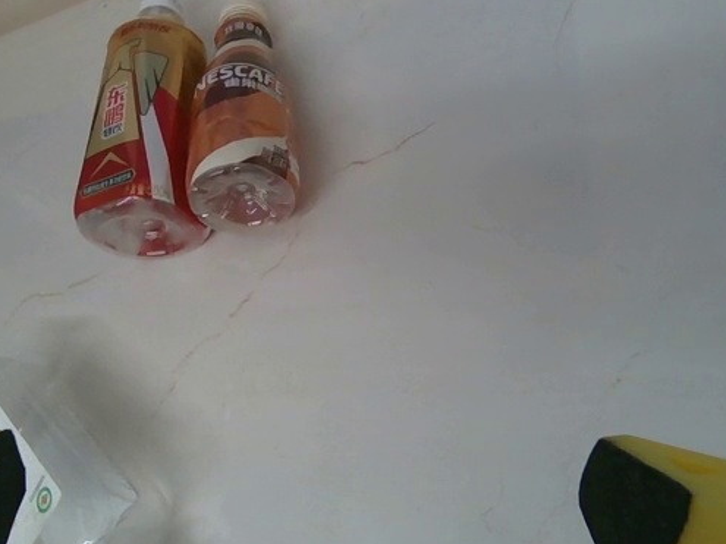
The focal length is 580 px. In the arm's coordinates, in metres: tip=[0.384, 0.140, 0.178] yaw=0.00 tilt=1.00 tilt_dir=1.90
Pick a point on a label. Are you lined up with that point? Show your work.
Label: pixel (43, 493)
Going straight down, the gripper lands at: (486, 503)
Error right in the image ≈ -0.189 m
Error up in the image ≈ 0.005 m
Image right, in the arm's axes = (cos(yaw), sin(yaw)) = (cos(0.00), sin(0.00)) = (1.000, 0.000)
Image up, in the arm's axes = (-sin(yaw), cos(yaw)) = (0.000, 1.000)
Move = error right · image right + error up · image up = -0.189 · (1.000, 0.000) + 0.005 · (0.000, 1.000) = (-0.189, 0.005) m
New position = tip + move = (0.384, 0.140) + (-0.189, 0.005) = (0.195, 0.145) m
Length of the move = √((-0.189)² + 0.005²) = 0.189 m
Lined up (within 0.02 m)? 0.189 ≥ 0.02, so no
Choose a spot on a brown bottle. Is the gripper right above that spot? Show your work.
Brown bottle: pixel (242, 153)
Going straight down, the gripper lands at: (486, 503)
Error right in the image ≈ -0.081 m
Error up in the image ≈ 0.152 m
Image right, in the arm's axes = (cos(yaw), sin(yaw)) = (cos(0.00), sin(0.00)) = (1.000, 0.000)
Image up, in the arm's axes = (-sin(yaw), cos(yaw)) = (0.000, 1.000)
Move = error right · image right + error up · image up = -0.081 · (1.000, 0.000) + 0.152 · (0.000, 1.000) = (-0.081, 0.152) m
New position = tip + move = (0.384, 0.140) + (-0.081, 0.152) = (0.303, 0.292) m
Length of the move = √((-0.081)² + 0.152²) = 0.172 m
Lined up (within 0.02 m)? 0.172 ≥ 0.02, so no
